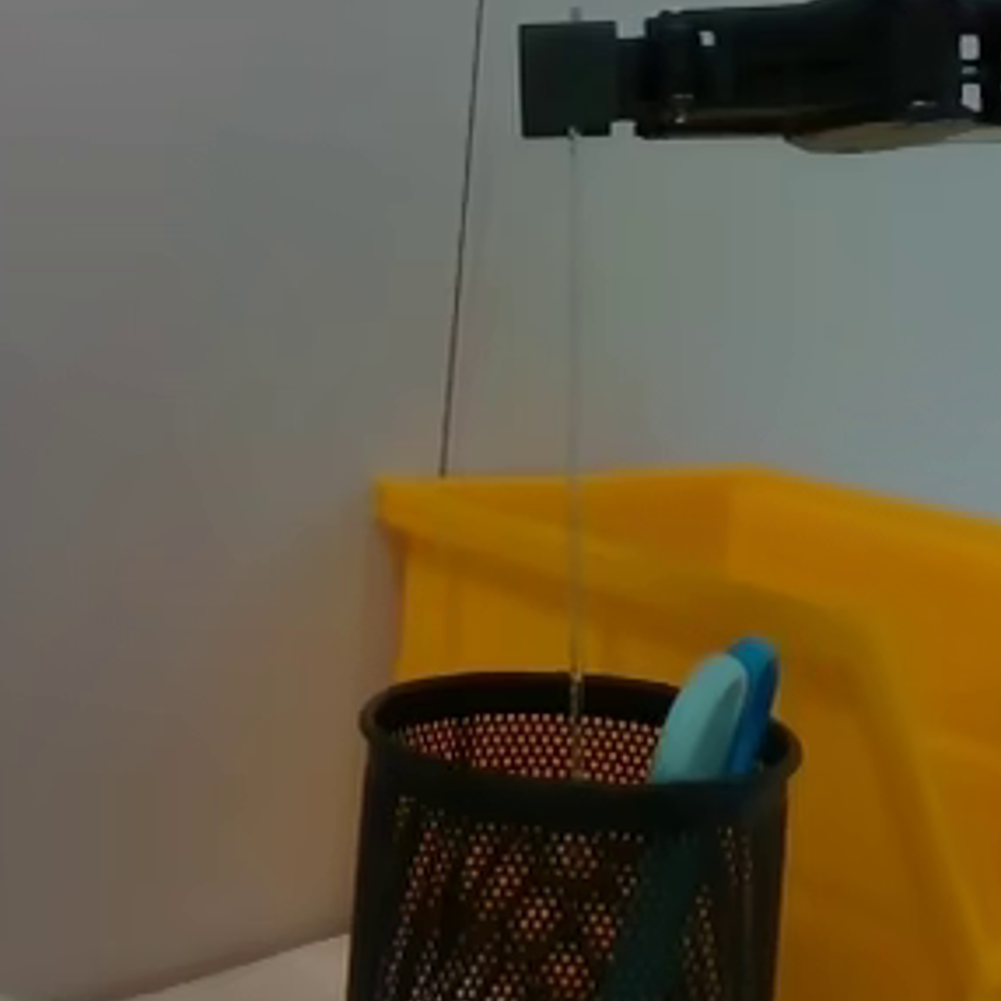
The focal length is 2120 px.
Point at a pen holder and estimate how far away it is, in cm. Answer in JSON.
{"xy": [568, 922], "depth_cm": 36.4}
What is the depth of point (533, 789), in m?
0.361
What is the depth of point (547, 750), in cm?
43.6
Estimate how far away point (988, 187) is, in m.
0.803
